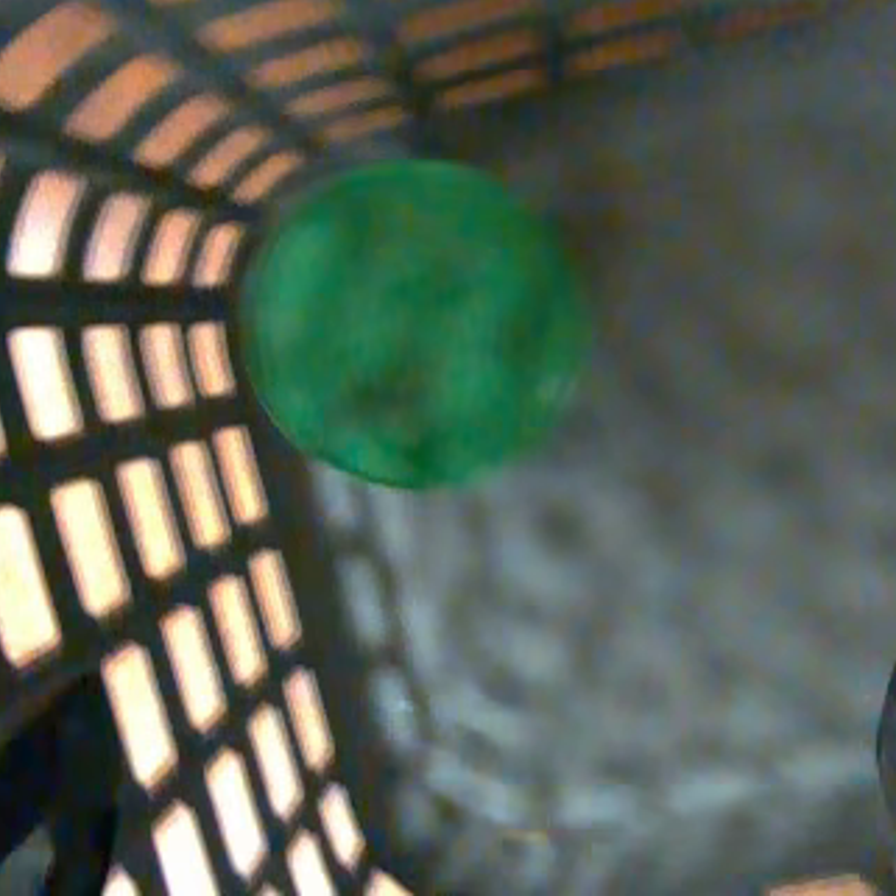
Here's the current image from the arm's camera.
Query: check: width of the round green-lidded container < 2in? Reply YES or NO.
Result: NO
